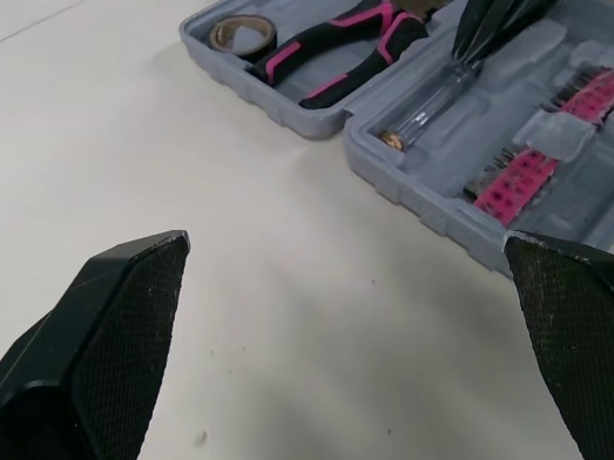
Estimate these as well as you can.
I want to know how far pixel (x=254, y=231) is from the camera. Answer in inches. -> 8.2 inches.
Taking 2 inches as the threshold, is pixel (x=22, y=346) beyond it from the camera? Reply YES or NO. -> YES.
Depth of pixel (x=297, y=27) minus depth of pixel (x=361, y=387)? Answer in inches. -> 4.3 inches.
What is the distance between the camera and pixel (x=613, y=289)? Answer in inches. -> 2.8 inches.
Tell me how far it is between pixel (x=297, y=27) and pixel (x=334, y=9). Answer in inches. -> 1.1 inches.
Depth to pixel (x=95, y=33), please. Answer in inches. -> 11.7 inches.
